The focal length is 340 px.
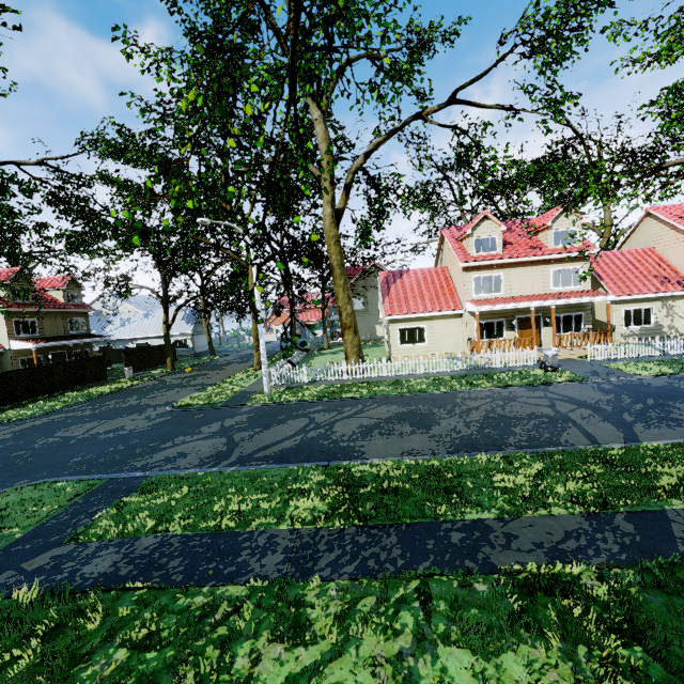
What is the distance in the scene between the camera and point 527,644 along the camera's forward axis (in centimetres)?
369

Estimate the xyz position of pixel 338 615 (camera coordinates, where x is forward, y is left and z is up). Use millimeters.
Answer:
(4285, 47, -3421)

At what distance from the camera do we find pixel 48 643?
168 inches

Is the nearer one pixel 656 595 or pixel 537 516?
pixel 656 595

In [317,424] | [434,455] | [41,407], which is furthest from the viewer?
[41,407]

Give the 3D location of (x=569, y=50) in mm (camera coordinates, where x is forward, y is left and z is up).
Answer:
(19984, -13271, 17018)

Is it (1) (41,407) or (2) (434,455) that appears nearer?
(2) (434,455)

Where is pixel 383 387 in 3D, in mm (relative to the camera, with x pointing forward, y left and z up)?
(16953, -2040, -2252)

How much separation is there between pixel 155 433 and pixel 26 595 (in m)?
8.32

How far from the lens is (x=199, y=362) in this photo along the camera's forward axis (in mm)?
36625

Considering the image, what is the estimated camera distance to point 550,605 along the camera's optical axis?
417 cm

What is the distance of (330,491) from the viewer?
23.7 feet

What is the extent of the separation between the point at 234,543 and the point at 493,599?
4.08 m

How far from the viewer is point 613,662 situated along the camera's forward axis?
3436mm

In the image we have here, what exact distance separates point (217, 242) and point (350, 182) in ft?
38.3

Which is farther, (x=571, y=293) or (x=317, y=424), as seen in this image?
(x=571, y=293)

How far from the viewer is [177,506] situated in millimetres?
7324

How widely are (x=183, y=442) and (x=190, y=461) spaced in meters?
1.89

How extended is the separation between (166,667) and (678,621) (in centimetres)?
562

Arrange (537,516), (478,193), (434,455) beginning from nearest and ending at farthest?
(537,516) < (434,455) < (478,193)

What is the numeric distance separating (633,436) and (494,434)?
343 centimetres

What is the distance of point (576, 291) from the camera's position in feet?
72.4

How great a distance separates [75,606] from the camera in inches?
190
